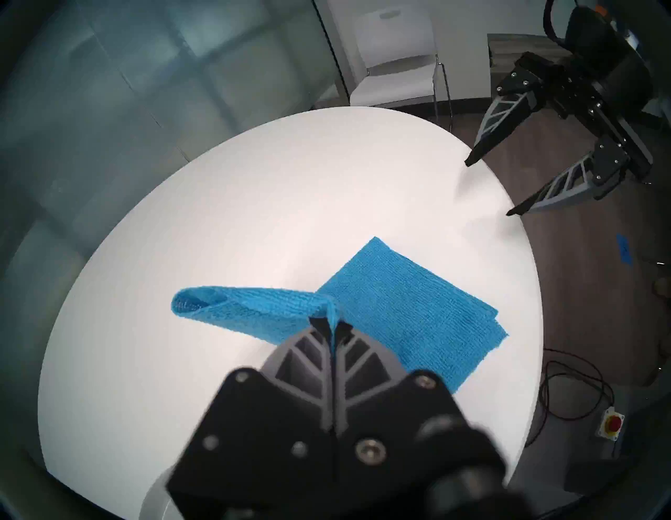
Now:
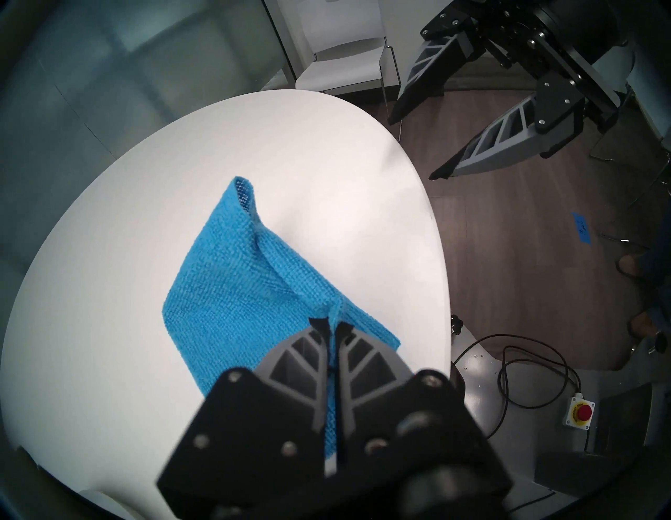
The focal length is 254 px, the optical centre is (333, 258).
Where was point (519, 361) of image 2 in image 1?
[560, 375]
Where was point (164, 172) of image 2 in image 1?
[254, 172]
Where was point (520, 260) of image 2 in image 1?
[566, 278]
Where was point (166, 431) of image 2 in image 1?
hidden
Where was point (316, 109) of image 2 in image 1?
[400, 125]
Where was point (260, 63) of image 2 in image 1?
[315, 76]
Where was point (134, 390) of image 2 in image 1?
[255, 354]
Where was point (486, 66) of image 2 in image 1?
hidden
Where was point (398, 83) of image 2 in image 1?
[447, 99]
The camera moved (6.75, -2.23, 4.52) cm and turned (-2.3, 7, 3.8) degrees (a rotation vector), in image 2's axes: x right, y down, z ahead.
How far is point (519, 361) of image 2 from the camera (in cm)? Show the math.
In image 1: (560, 375)
Lens distortion: too large to triangulate
Depth ≈ 63.6 cm
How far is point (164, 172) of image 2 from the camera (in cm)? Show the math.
In image 1: (254, 172)
Lens distortion: too large to triangulate
Depth ≈ 39.1 cm
